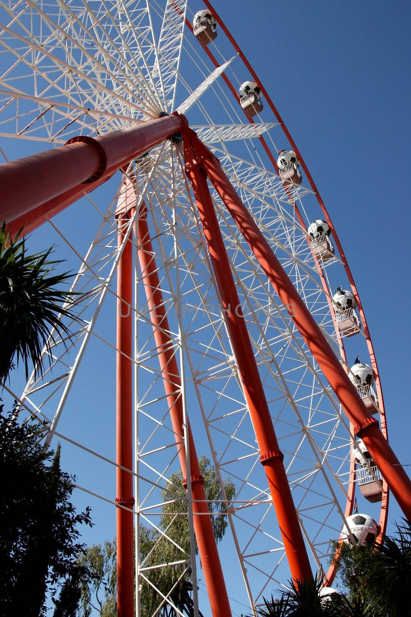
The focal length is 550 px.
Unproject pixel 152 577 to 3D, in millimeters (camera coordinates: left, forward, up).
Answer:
(1576, 16391, -8034)

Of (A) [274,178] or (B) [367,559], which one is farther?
(A) [274,178]

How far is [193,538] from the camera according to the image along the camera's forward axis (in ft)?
32.4

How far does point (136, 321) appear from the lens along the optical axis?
567 inches

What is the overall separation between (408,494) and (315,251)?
12.9 meters

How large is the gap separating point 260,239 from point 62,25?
7443 millimetres

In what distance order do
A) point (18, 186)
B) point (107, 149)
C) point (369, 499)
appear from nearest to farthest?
point (18, 186), point (107, 149), point (369, 499)

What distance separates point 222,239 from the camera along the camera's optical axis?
16734mm

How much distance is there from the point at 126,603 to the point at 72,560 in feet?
20.3

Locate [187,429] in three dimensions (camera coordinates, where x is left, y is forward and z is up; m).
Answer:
(0.38, 11.64, -2.57)

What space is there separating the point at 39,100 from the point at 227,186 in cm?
645

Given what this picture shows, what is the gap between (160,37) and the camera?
18.1 metres

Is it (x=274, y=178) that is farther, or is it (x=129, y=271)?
(x=274, y=178)

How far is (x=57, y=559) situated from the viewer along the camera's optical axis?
598 cm

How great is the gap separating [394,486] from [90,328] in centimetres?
697

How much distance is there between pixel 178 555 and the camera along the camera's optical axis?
56.5 ft

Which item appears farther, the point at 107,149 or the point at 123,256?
the point at 123,256

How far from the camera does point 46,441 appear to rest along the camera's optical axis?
7965 millimetres

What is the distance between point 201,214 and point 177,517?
34.0 feet

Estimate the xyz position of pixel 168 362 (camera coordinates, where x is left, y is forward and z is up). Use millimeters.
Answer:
(976, 14344, -1404)

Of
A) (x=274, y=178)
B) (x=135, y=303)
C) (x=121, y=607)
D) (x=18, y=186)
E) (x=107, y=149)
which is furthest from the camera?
(x=274, y=178)

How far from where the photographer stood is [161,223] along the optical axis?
16.0m

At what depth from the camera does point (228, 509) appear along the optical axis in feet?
42.1
